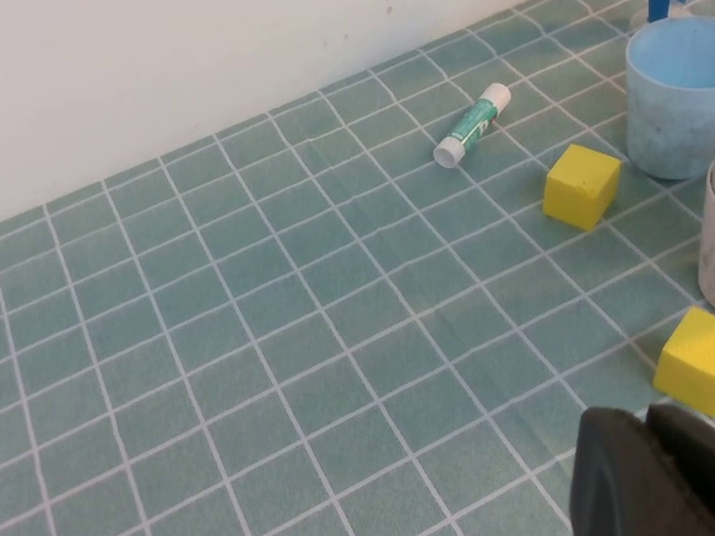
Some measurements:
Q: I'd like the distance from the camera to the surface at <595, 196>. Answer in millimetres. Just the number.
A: 469
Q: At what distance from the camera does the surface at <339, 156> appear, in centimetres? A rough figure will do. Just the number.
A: 58
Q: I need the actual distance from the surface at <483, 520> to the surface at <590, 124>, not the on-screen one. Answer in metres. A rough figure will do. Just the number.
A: 0.32
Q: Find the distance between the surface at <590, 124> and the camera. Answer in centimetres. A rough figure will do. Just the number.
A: 56
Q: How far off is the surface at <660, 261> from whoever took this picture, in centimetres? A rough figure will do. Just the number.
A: 47
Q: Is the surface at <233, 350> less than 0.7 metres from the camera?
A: yes
